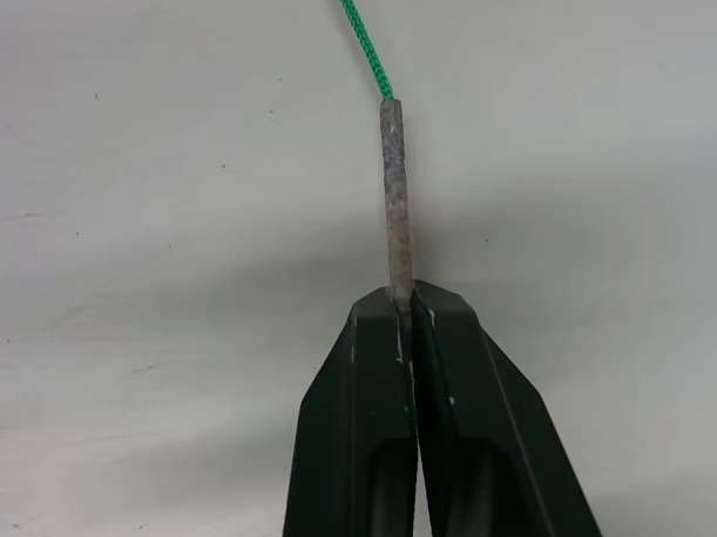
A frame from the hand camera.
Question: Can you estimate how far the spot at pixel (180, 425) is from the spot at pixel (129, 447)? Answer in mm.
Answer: around 12 mm

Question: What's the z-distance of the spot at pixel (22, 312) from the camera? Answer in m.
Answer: around 0.098 m

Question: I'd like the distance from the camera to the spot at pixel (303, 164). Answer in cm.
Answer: around 10.1 cm

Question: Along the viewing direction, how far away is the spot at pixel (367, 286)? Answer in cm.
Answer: around 10.0 cm

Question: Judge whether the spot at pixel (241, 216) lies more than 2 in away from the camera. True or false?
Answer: true

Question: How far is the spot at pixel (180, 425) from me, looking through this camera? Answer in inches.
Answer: around 4.0 in

